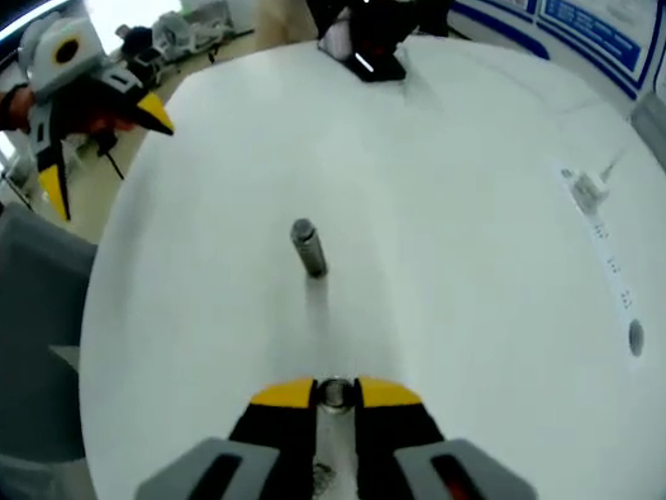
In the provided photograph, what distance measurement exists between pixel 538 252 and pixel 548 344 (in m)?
0.081

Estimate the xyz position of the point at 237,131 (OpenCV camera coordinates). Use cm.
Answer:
(-12.0, -15.0, 29.5)

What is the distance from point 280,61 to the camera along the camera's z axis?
1.325 ft

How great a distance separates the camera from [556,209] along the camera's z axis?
19.9 centimetres

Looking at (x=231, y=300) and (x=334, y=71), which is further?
(x=334, y=71)

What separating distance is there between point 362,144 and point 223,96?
271 millimetres

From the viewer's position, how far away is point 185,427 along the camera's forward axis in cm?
14.3

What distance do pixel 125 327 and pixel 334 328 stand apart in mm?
195

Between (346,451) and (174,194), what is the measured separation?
11.48 inches

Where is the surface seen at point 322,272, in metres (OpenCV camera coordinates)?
(-0.008, 0.016, 0.188)

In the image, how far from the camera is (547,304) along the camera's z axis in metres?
0.159

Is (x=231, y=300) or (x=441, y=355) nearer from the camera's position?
(x=441, y=355)

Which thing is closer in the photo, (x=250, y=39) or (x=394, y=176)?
(x=394, y=176)

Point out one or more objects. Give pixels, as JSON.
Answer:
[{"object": "spring", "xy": [333, 394]}]

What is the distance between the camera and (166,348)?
174mm

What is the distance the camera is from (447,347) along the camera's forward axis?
15.8cm

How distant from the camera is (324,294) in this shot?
18.6cm

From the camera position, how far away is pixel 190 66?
8.520ft
